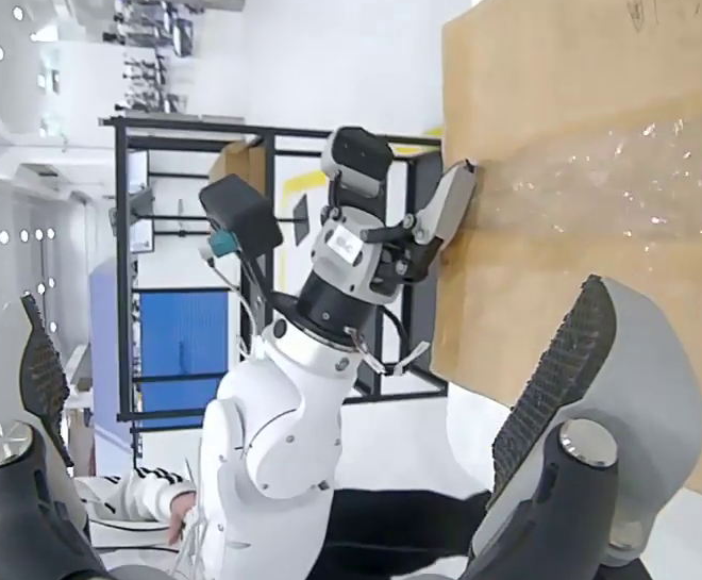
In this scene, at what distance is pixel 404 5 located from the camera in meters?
1.951

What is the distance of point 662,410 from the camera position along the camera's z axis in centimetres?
8.3

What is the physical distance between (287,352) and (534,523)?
0.330 meters

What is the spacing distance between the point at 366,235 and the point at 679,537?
0.944ft

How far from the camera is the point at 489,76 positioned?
298mm

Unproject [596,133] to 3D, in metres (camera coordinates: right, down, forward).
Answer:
(0.111, -0.073, 0.237)

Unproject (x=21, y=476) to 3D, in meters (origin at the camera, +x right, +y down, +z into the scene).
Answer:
(-0.050, 0.028, 0.072)

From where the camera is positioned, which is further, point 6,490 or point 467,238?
point 467,238

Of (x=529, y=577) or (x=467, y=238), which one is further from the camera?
(x=467, y=238)

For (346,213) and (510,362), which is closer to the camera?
(510,362)

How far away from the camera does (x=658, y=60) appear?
205 mm

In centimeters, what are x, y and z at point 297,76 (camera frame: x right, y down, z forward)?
(-37.6, -138.1, 314.5)

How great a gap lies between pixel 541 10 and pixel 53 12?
597.7 centimetres

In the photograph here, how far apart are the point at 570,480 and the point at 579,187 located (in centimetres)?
20.5

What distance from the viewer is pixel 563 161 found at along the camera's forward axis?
256 mm

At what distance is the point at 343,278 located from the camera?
364 mm

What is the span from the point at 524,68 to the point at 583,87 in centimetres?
4.4

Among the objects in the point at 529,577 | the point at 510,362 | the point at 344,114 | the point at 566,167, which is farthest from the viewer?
the point at 344,114

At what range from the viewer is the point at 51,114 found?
16.113 ft

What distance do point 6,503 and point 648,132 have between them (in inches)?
9.67

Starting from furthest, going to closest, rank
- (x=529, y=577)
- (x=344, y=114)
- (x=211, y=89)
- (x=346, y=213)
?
1. (x=211, y=89)
2. (x=344, y=114)
3. (x=346, y=213)
4. (x=529, y=577)

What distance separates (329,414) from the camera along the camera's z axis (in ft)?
1.345

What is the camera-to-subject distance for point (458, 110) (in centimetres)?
32.7
